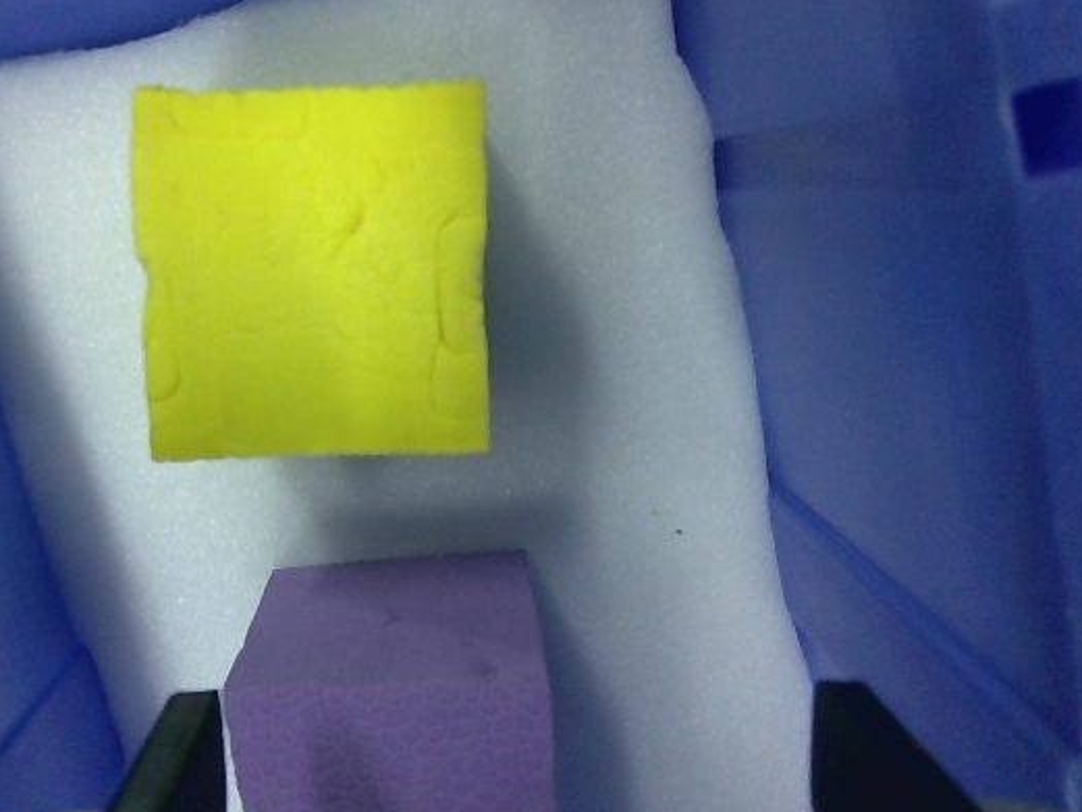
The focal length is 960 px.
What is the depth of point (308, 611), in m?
0.209
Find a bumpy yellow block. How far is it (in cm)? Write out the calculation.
Location: (312, 219)
Edges: (307, 91), (315, 454)
Apparent span = √((315 - 307)² + (454 - 91)²) = 363 px
Actual span ≈ 6.0 cm
Distance from the camera = focal length · actual span / apparent span = 960 · 6.0 / 363 = 15.9 cm
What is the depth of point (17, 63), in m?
0.212
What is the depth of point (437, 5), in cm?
21.0
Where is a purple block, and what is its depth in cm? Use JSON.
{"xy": [385, 696], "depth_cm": 17.5}
